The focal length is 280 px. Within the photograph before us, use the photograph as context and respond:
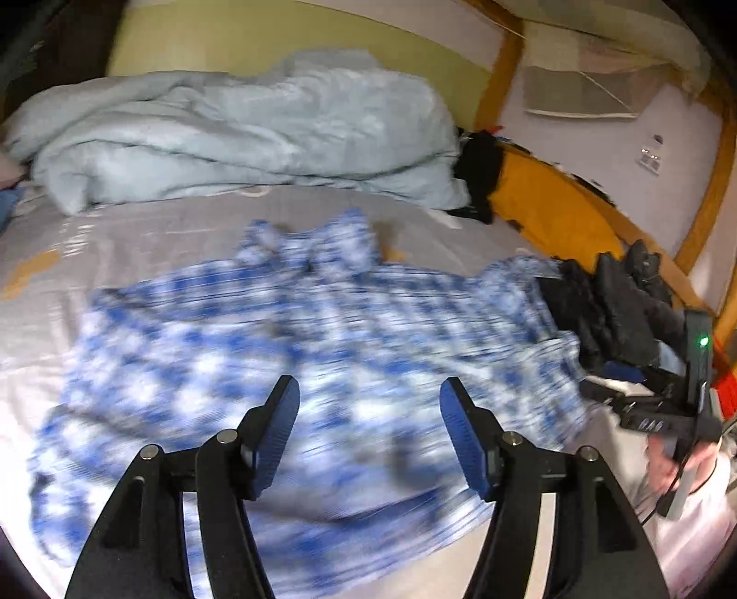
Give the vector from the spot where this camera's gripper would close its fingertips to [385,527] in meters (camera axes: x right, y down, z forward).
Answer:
(0.013, 0.118, 0.023)

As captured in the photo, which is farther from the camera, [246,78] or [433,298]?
[246,78]

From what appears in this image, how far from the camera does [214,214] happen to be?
0.421 m

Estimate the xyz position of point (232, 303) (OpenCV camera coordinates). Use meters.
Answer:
(-0.150, -0.005, 0.293)

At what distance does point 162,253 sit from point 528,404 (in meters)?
0.500

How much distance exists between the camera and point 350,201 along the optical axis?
1.879 feet

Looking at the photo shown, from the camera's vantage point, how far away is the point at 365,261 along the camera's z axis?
382 millimetres

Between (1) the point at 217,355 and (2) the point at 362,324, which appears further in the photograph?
(2) the point at 362,324

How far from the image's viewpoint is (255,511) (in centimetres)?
14.8

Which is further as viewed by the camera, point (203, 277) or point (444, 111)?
point (444, 111)

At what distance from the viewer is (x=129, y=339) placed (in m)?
0.213

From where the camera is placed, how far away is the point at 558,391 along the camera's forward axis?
25.9 cm

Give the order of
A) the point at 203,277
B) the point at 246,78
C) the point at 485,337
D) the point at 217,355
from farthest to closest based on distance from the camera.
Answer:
the point at 246,78 > the point at 485,337 > the point at 203,277 > the point at 217,355

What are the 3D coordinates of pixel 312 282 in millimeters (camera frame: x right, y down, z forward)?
(-66, -32, 342)

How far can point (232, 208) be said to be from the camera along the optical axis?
1.454ft

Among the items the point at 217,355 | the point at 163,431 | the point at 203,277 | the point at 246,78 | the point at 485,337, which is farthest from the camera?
the point at 246,78

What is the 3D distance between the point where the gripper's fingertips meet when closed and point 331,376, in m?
0.132

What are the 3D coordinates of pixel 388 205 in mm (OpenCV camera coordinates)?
(48, -231, 608)

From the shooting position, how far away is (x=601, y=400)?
0.589 ft

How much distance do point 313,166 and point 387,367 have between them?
1.459 ft

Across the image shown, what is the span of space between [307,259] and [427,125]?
1.573ft

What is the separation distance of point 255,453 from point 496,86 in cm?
141.5

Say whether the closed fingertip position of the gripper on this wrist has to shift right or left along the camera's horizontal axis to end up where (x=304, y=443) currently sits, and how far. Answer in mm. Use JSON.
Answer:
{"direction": "left", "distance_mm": 49}

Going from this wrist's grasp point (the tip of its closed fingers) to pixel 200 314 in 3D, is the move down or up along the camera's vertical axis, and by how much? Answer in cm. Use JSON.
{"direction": "up", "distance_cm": 2.7}

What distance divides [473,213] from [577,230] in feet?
1.060

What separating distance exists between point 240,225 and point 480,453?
0.454 metres

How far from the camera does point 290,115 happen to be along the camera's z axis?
0.500 meters
